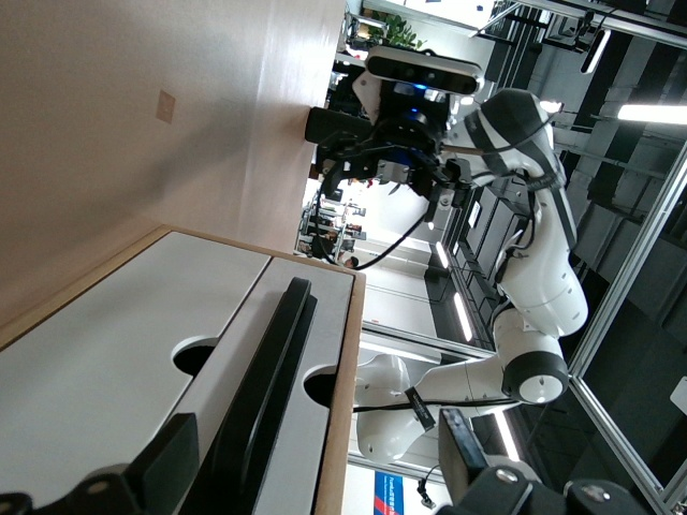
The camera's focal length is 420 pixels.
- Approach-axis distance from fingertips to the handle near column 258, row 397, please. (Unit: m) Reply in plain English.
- Along the tool axis, the handle near column 258, row 397 sits beyond the tool tip by 0.028 m.
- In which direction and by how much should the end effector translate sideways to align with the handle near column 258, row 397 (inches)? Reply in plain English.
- The lateral shift required before the jaws line up with the handle near column 258, row 397 is 1.2 in left.
